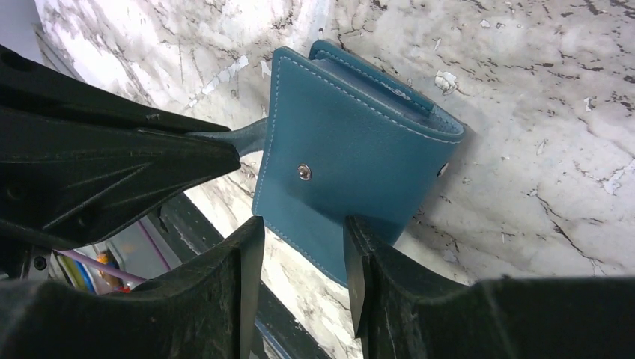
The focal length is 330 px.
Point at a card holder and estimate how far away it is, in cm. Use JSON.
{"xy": [362, 140], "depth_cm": 12.3}
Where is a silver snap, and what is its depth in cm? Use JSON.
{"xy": [302, 168], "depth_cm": 14.8}
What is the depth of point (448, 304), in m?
0.043
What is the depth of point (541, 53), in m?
0.094
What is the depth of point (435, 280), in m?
0.076
